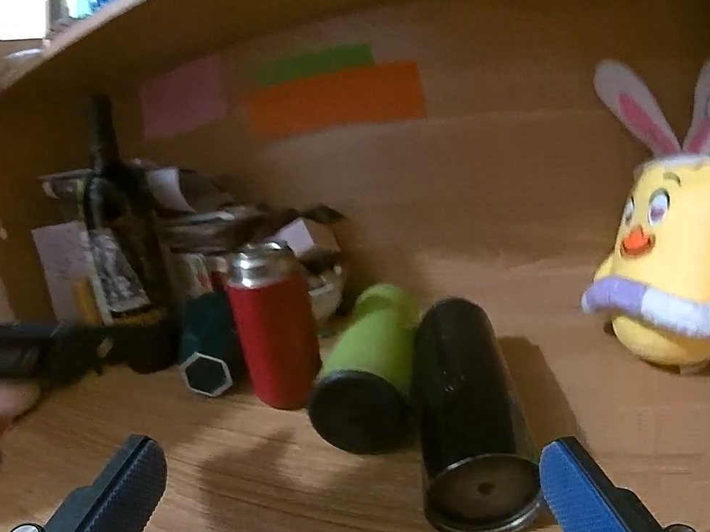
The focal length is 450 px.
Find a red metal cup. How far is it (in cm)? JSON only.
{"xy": [269, 295], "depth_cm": 32.4}
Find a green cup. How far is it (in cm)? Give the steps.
Pixel: (361, 396)
Opposite edges: (322, 366), (410, 371)
Span in pixels = √((410 − 322)² + (371 − 366)²) = 88 px
Actual span ≈ 5.9 cm
Depth = focal length × actual span / span in pixels = 450 × 5.9 / 88 = 30.2 cm
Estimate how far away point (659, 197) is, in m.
0.281
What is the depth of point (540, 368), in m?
0.362
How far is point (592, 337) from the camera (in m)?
0.392
